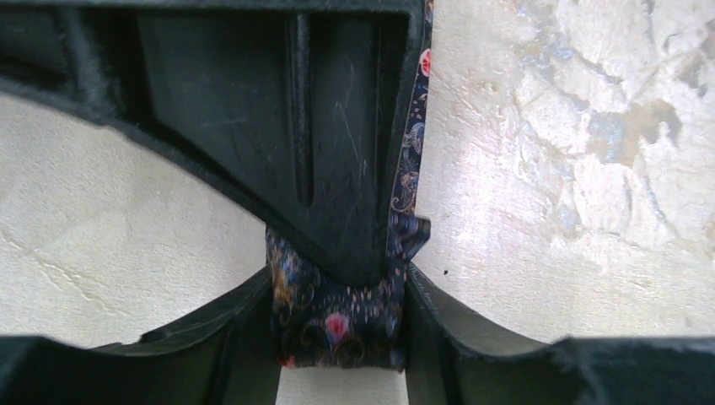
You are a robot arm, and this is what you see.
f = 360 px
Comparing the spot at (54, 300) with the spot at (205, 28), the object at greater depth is the spot at (54, 300).
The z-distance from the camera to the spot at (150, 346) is 6 cm.
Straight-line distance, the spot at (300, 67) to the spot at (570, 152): 14 cm.
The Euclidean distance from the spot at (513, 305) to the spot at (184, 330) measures 14 cm.
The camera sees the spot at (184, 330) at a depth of 8 cm.
